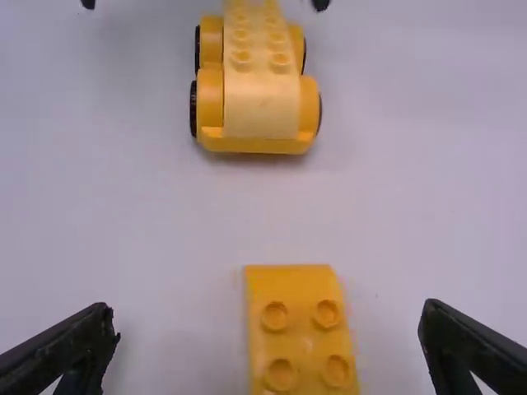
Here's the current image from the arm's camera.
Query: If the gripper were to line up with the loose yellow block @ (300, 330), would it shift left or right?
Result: Going by the photo, right.
